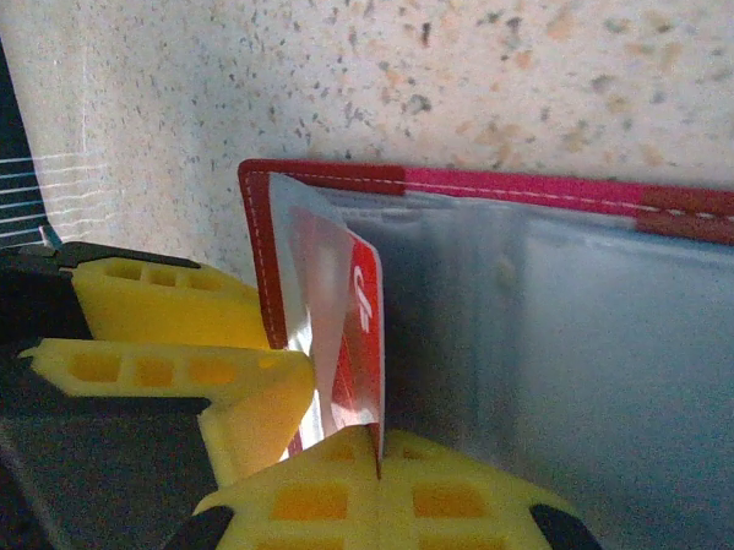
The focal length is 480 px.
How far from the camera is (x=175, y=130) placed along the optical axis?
18.3 cm

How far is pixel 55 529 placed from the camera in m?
0.092

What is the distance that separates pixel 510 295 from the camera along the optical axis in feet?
0.263

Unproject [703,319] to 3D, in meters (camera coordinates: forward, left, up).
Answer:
(0.060, -0.043, -0.006)

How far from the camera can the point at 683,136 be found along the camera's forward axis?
0.058m

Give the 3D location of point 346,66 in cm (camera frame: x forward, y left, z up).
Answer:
(10.1, 0.4, 4.4)

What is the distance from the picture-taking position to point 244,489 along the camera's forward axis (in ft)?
0.224

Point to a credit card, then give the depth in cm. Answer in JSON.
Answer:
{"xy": [347, 332], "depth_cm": 10.0}

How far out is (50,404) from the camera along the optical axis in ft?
0.283

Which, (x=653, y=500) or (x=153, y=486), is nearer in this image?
(x=653, y=500)

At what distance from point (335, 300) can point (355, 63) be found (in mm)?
50

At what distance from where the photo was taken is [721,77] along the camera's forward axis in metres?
0.054

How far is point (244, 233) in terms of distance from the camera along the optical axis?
0.161 meters

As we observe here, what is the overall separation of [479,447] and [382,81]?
7.5 centimetres

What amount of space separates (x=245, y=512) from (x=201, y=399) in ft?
0.135

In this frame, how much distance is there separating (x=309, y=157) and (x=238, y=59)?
0.132ft

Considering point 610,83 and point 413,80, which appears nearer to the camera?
point 610,83

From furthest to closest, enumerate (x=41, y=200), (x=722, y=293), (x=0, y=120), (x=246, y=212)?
(x=41, y=200) > (x=0, y=120) > (x=246, y=212) > (x=722, y=293)
